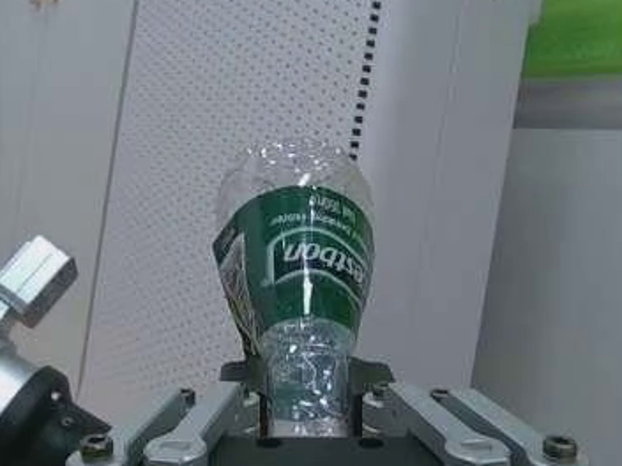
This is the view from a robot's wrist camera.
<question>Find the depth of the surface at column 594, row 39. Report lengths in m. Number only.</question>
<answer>1.103</answer>
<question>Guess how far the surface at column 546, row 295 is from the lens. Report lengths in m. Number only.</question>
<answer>1.123</answer>
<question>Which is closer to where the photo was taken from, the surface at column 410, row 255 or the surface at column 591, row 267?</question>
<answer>surface at column 410, row 255</answer>
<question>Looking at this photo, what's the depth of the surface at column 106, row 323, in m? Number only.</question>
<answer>1.094</answer>
